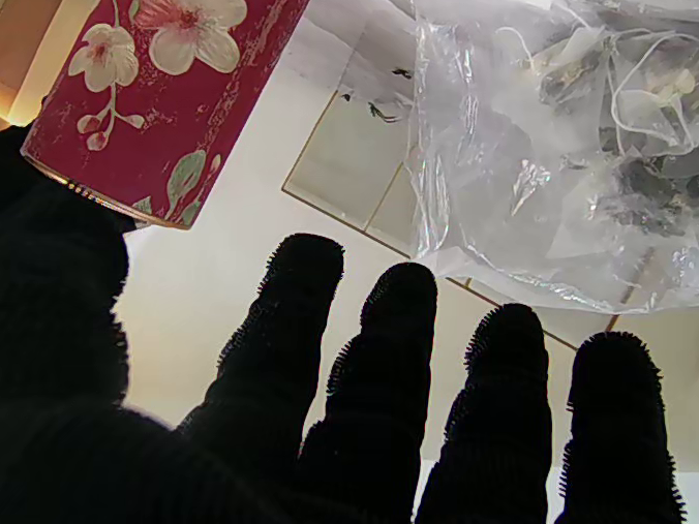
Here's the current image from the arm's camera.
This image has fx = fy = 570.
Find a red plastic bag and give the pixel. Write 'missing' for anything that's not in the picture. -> missing
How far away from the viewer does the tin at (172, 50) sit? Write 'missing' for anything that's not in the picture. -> 278 mm
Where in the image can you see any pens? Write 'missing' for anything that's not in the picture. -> missing
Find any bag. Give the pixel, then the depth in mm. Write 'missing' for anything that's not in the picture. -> (689, 164), 215 mm
